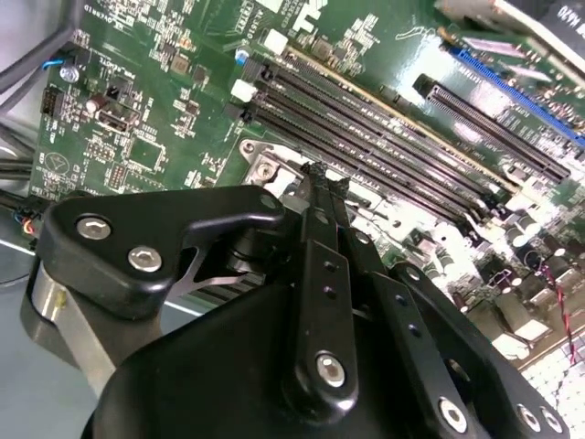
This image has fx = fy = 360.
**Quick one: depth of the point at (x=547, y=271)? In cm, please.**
That's 20.1cm.

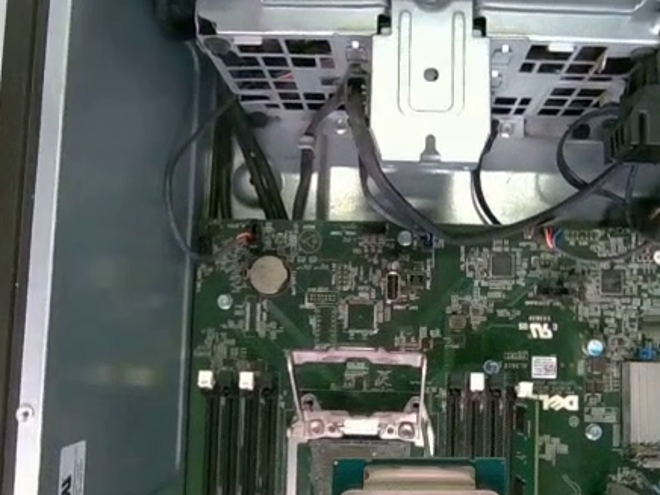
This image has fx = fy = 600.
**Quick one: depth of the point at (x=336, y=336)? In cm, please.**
That's 31.4cm.

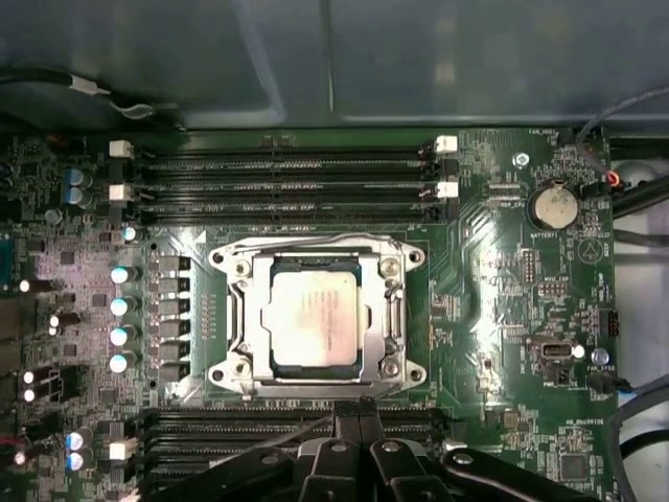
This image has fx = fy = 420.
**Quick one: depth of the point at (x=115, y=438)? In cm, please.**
That's 18.2cm.

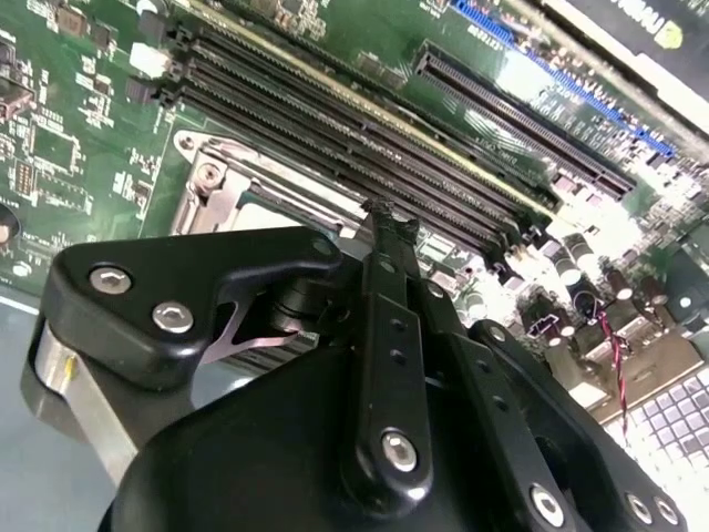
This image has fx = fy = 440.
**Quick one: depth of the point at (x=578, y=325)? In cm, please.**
That's 20.7cm.

